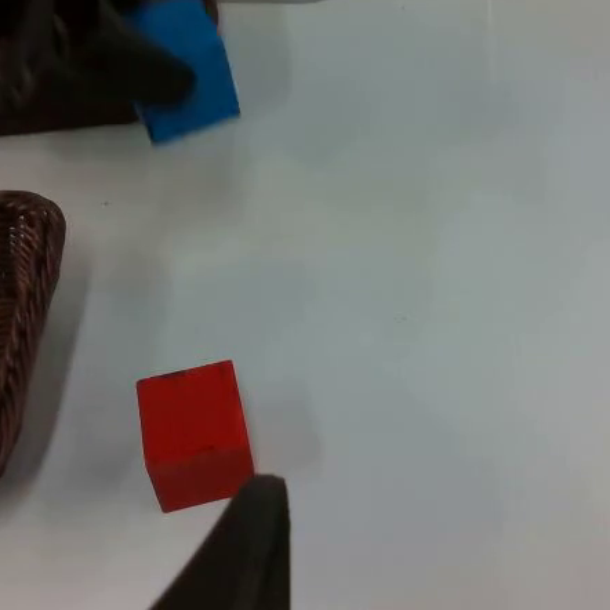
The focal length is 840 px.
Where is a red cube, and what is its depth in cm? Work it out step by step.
Pixel: (196, 447)
Edge pixels: (179, 371), (208, 502)
Span in pixels = sqrt((208 - 179)^2 + (502 - 371)^2) = 134 px
Physical span ≈ 6.7 cm
Distance = focal length * physical span / span in pixels = 840 * 6.7 / 134 = 42.0 cm
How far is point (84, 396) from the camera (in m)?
0.467
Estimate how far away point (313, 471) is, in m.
0.431
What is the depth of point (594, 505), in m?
0.414
